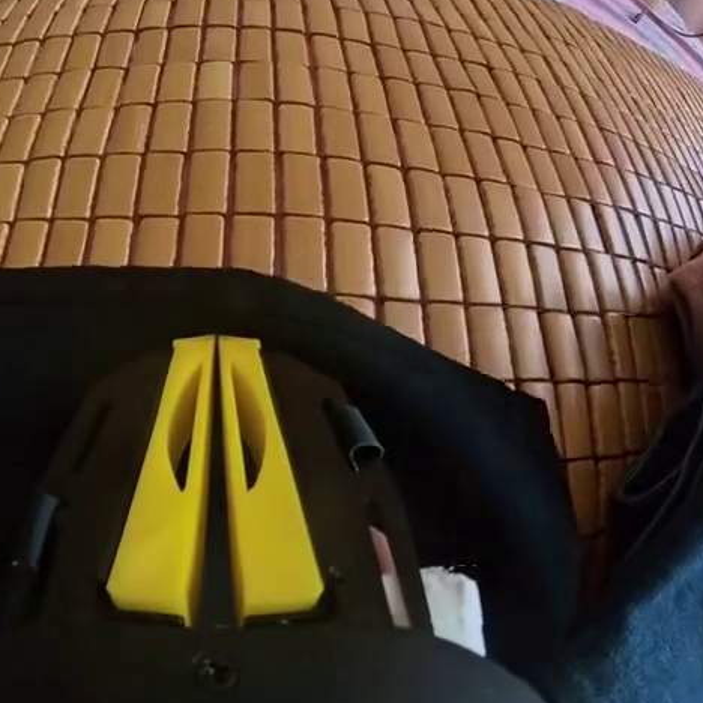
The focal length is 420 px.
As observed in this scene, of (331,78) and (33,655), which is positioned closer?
(33,655)

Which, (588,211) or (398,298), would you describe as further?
(588,211)

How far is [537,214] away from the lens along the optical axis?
0.250 m

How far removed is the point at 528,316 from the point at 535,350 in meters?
0.019

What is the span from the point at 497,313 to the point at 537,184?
0.107m

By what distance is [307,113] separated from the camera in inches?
8.82

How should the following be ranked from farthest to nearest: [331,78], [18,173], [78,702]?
[331,78] → [18,173] → [78,702]

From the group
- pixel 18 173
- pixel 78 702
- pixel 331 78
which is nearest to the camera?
pixel 78 702

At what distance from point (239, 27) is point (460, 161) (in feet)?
0.585

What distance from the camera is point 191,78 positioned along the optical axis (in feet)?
0.699

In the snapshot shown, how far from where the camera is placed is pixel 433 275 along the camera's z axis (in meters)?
0.216

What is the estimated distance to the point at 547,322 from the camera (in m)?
0.229

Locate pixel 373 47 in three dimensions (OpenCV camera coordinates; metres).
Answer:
(0.030, -0.217, 0.263)

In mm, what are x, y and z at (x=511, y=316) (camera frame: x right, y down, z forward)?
(86, -18, 223)

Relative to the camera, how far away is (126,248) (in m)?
0.177

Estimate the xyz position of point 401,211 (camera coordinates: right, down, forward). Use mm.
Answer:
(29, -74, 222)

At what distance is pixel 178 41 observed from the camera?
8.66 inches

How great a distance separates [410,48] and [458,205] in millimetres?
145

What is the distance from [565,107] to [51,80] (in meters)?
0.387

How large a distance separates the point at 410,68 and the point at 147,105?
18.5 cm

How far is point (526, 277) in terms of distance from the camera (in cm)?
23.4

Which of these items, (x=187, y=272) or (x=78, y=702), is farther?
(x=187, y=272)

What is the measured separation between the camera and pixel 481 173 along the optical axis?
0.809 ft
